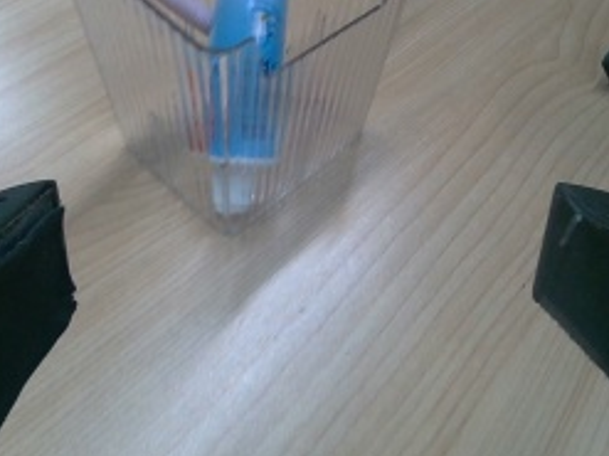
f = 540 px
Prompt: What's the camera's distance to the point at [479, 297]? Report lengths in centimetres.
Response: 23.6 cm

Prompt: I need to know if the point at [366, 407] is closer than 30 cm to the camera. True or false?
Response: True

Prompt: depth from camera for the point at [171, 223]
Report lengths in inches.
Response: 9.6 in

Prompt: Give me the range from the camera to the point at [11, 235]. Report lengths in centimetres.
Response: 7.6 cm

